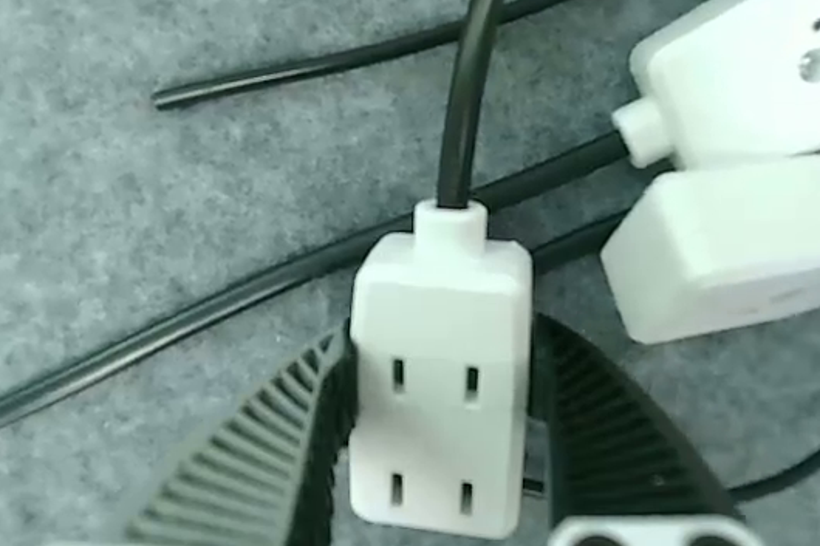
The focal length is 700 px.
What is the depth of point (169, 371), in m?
0.131
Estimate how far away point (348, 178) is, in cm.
12.3
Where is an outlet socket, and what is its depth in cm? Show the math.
Position in the image: (438, 381)
Edges: (358, 364), (528, 373)
Size in pixels = sqrt((528 - 358)^2 + (373 - 364)^2) = 170 px
True size: about 2.7 cm
Distance from the camera = focal length * true size / size in pixels = 700 * 2.7 / 170 = 11.1 cm
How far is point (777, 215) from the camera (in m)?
0.108
